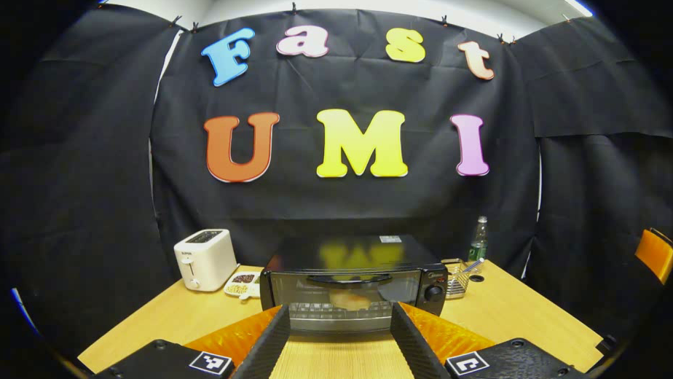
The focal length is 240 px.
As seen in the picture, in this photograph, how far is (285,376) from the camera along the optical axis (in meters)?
0.255

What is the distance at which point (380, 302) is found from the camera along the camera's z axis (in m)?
0.355

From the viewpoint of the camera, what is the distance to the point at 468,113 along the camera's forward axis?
81.9cm

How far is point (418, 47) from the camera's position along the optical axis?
84.6cm

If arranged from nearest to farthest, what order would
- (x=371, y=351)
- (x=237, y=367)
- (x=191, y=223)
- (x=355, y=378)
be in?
(x=237, y=367), (x=355, y=378), (x=371, y=351), (x=191, y=223)

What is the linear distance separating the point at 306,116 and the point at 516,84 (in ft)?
3.355

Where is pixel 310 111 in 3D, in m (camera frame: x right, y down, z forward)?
(-0.097, -0.331, 0.819)

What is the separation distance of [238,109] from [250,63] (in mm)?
245

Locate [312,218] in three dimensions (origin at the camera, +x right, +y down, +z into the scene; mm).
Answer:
(-83, 113, 804)

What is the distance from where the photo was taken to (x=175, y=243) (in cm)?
78.4

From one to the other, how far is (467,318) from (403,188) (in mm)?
540

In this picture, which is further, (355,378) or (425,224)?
(425,224)

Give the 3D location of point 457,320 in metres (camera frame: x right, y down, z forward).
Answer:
(0.267, 0.323, 0.387)

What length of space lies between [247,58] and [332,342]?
44.03 inches

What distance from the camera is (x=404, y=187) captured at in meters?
0.812

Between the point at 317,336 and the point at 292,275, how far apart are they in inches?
7.29

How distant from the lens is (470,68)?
2.700 ft

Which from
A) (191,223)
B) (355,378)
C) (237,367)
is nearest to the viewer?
(237,367)

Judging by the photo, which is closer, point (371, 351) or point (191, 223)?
point (371, 351)

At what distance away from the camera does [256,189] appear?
80.1 cm

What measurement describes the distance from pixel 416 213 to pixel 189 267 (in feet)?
2.489

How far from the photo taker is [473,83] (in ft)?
2.717

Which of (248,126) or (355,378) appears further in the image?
(248,126)
